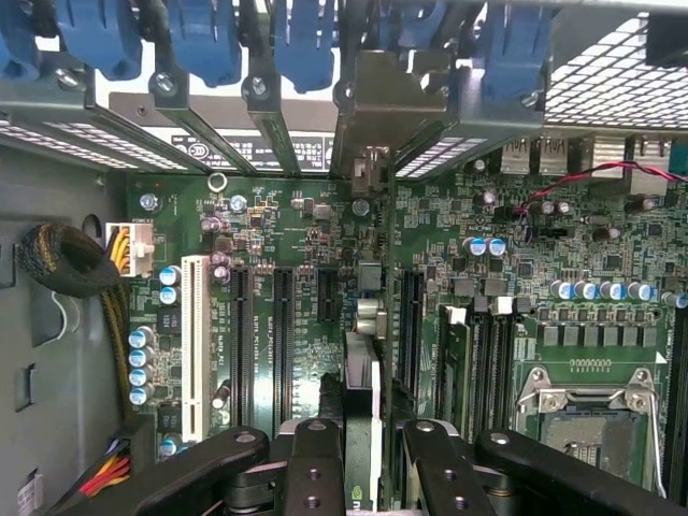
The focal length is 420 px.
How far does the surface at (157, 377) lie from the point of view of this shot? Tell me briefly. Relative to the camera, the surface at (157, 377) sits at a depth of 0.203m.
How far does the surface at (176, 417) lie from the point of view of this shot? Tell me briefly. Relative to the camera, the surface at (176, 417) sits at a depth of 0.203m.
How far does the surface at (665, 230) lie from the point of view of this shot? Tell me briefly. Relative to the camera, the surface at (665, 230) sits at a depth of 0.213m.
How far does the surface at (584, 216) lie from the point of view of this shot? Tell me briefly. Relative to the camera, the surface at (584, 216) sits at a depth of 0.210m.
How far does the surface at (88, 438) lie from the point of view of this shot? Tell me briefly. Relative to the camera, the surface at (88, 438) sits at a depth of 0.181m.
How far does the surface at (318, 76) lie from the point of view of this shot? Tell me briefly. Relative to the camera, the surface at (318, 76) sits at a depth of 0.087m.
